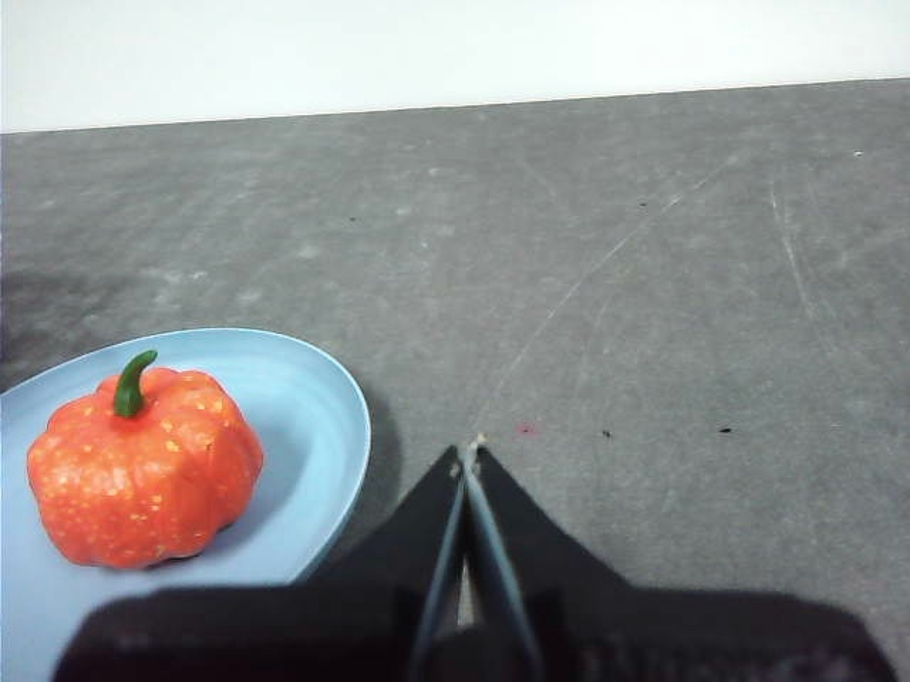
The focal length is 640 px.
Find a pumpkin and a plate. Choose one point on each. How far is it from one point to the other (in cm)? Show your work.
Pumpkin: pixel (144, 465), depth ≈ 22.3 cm
Plate: pixel (302, 401), depth ≈ 31.6 cm
Gap in the image plane ≈ 3.3 cm
Depth gap = 31.6 − 22.3 = 9.3 cm
Total distance = √(gap in the image plane² + depth gap²) = √(3.3² + 9.3²) = 9.9 cm
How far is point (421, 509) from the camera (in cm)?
9.9
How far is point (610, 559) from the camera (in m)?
0.241
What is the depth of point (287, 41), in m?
0.687
